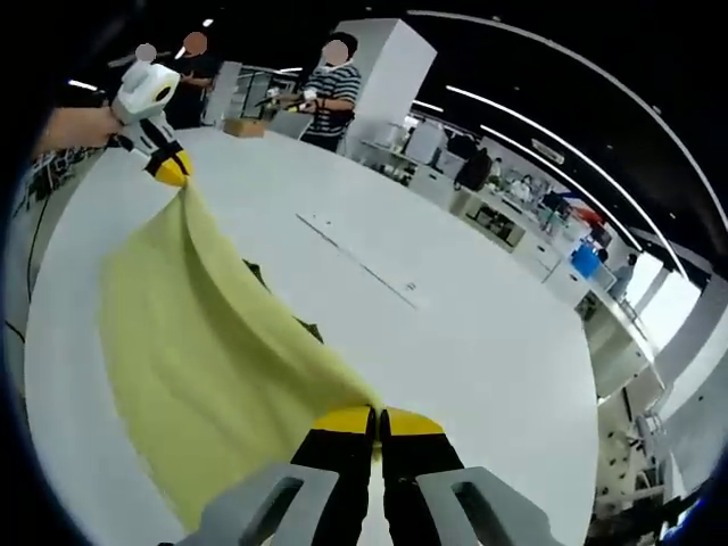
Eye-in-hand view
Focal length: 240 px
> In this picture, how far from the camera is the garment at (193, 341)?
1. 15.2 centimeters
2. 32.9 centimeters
1. 15.2 centimeters
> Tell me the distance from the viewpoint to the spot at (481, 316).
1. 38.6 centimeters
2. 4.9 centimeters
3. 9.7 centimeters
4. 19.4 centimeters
1. 38.6 centimeters
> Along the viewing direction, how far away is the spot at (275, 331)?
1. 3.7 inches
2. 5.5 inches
2. 5.5 inches
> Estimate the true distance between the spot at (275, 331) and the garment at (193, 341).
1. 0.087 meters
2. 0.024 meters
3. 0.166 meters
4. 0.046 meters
1. 0.087 meters
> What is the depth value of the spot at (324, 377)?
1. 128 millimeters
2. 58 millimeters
1. 128 millimeters
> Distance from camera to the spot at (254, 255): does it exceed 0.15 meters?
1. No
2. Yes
2. Yes
